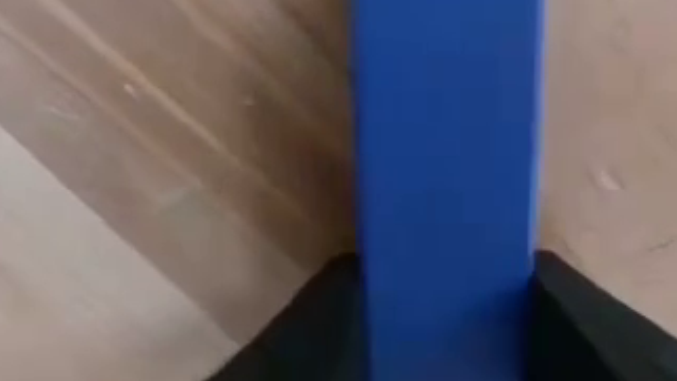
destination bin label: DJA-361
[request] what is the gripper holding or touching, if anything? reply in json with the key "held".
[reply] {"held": "long blue object"}
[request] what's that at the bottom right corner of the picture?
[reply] it's a dark gripper finger.
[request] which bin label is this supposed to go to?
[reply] it should go to the bin labelled DJA-361.
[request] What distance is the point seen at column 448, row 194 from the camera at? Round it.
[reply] 4 inches from the camera.
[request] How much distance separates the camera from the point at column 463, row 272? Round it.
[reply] Close to 4 inches.
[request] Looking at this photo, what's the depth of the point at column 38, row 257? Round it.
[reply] The point at column 38, row 257 sits about 4 inches away.
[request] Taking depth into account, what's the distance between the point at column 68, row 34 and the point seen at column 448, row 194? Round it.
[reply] Just about 2 inches.
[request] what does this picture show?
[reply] a blurry close-up of a long, flat blue object between two dark gripper fingers, with a brownish wood-like surface behind it.
